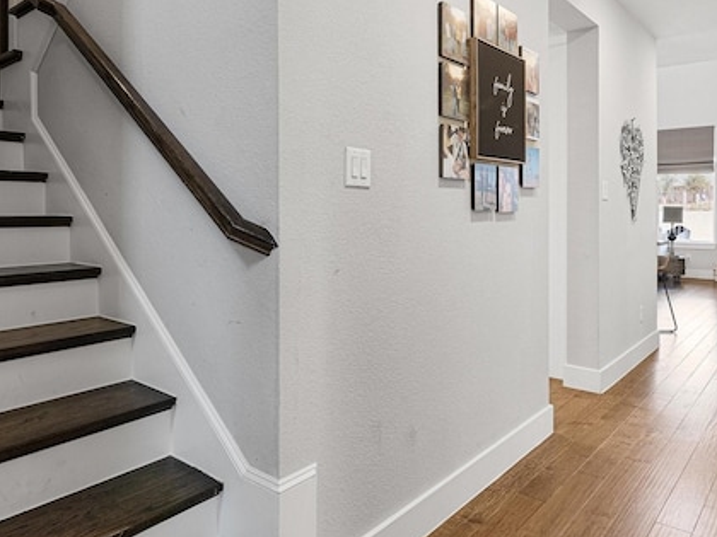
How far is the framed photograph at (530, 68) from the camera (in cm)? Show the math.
Opposite edges: (528, 48), (535, 95)
Physical span ≈ 22.4 cm
Span in pixels = √((535 - 528)² + (95 - 48)²) = 48 px
Focal length ≈ 600 px
Depth = focal length × physical span / span in pixels = 600 × 22.4 / 48 = 280.0 cm
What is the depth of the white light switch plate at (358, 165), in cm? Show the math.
Opposite edges: (359, 147), (358, 188)
Physical span ≈ 12.3 cm
Span in pixels = √((359 - 358)² + (188 - 147)²) = 41 px
Depth = focal length × physical span / span in pixels = 600 × 12.3 / 41 = 180.0 cm
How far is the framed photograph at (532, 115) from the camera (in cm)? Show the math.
Opposite edges: (532, 96), (532, 140)
Physical span ≈ 21.0 cm
Span in pixels = 140 - 96 = 44 px
Depth = focal length × physical span / span in pixels = 600 × 21.0 / 44 = 286.4 cm
